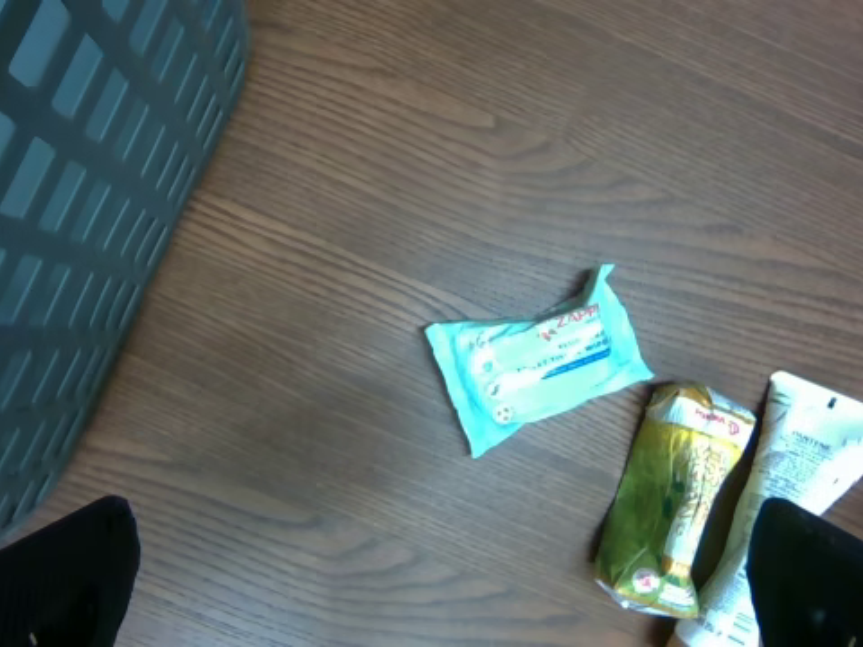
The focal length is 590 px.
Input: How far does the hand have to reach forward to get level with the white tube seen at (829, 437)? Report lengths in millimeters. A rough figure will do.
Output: About 220mm.
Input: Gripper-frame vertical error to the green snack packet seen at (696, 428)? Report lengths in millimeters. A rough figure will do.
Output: 133mm down.
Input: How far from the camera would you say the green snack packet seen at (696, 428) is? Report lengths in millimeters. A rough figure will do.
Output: About 341mm.
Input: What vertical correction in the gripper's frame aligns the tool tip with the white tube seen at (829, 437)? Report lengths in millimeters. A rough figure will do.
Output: 147mm down.
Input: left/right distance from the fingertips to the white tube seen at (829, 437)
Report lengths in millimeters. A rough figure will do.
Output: 244mm right.
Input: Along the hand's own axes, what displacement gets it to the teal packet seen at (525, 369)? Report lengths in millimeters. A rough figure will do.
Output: 55mm right, 106mm down, 232mm forward.
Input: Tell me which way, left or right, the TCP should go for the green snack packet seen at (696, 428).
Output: Right.
